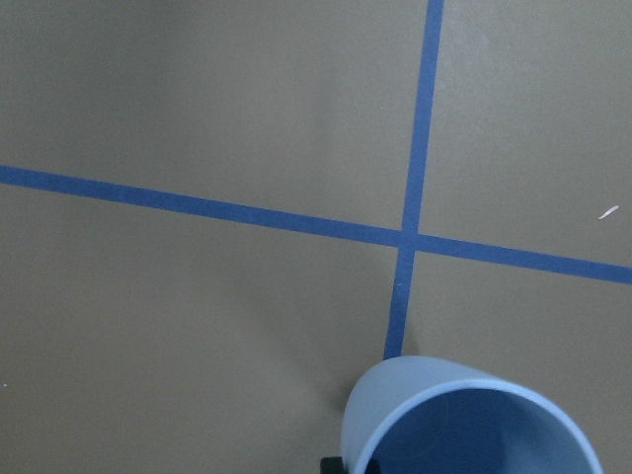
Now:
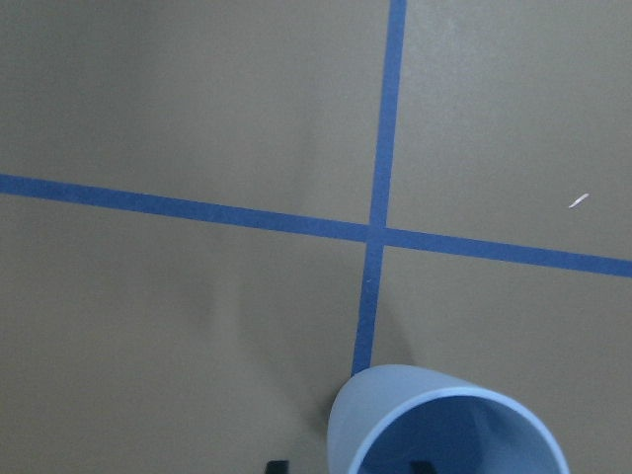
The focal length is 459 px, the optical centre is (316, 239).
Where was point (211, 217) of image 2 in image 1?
[251, 219]
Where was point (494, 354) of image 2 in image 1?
[521, 360]
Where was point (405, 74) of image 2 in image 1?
[439, 87]
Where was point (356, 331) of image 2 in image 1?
[387, 333]
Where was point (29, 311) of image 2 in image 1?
[80, 303]
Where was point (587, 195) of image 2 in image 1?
[617, 207]
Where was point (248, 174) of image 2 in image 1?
[287, 179]
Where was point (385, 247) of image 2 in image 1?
[417, 252]
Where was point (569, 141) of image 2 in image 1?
[599, 154]
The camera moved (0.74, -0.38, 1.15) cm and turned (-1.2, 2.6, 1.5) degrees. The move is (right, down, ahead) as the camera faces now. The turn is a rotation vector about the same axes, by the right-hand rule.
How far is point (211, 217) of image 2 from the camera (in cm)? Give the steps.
Same point in image 1: (251, 219)
Lens distortion: small
Corrected for the turn = (251, 219) rotated by (1.2, -2.6, -1.5) degrees = (229, 211)
Shift in x = 229 - 211 = 18 px
Pixels from centre = 229 - 316 = -87 px
Depth = (focal length * move right - pixels from centre * move ahead) / shift = (459 * 0.74 - (-87) * 1.15) / 18 = (339.66 - (-100.05)) / 18 = 439.71 / 18 = 24.4 cm
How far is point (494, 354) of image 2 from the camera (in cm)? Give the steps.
Same point in image 1: (521, 360)
Lens distortion: small
Corrected for the turn = (521, 360) rotated by (1.2, -2.6, -1.5) degrees = (498, 343)
Shift in y = 343 - 354 = -11 px
Pixels from centre = 343 - 239 = 104 px
Depth = (focal length * move down - pixels from centre * move ahead) / shift = (459 * (-0.38) - 104 * 1.15) / (-11) = (-174.42 - 119.6) / (-11) = -294.02 / (-11) = 26.7 cm
